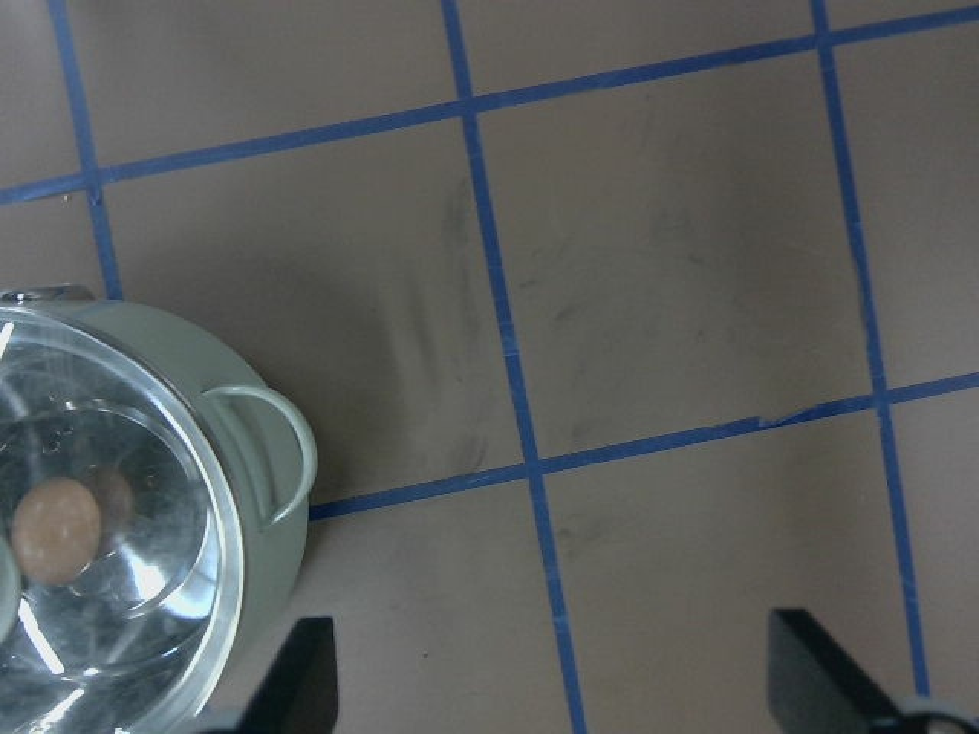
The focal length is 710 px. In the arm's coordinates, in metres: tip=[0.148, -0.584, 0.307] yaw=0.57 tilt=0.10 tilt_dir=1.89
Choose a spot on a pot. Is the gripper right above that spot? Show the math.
Pot: pixel (158, 470)
Going straight down, the gripper lands at: (502, 460)
Offset right in the picture ≈ -0.201 m
Offset up in the picture ≈ 0.003 m
Picture right, in the arm's axes = (cos(yaw), sin(yaw)) = (cos(0.57), sin(0.57)) = (0.842, 0.540)
Picture up, in the arm's axes = (-sin(yaw), cos(yaw)) = (-0.540, 0.842)
Move = offset right × picture right + offset up × picture up = -0.201 × (0.842, 0.540) + 0.003 × (-0.540, 0.842) = (-0.171, -0.106) m
Target = tip + move = (0.148, -0.584) + (-0.171, -0.106) = (-0.023, -0.690) m
Length of the move = √((-0.171)² + (-0.106)²) = 0.201 m
Lined up (within 0.02 m)? 0.201 ≥ 0.02, so no
